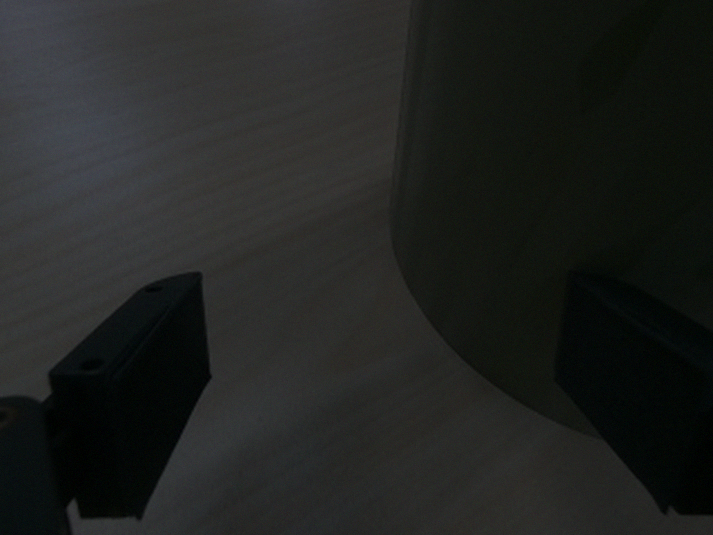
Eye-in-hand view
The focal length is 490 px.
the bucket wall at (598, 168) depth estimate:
9.1 centimeters
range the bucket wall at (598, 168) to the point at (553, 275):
2.2 centimeters
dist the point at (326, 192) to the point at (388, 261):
4.1 centimeters
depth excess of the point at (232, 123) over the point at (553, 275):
11.8 centimeters
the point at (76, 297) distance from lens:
15.6 centimeters
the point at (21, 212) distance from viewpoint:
17.3 centimeters
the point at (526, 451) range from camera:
14.5 centimeters
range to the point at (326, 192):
19.6 centimeters
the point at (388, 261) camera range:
17.9 centimeters
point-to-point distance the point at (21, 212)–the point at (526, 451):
19.1 centimeters
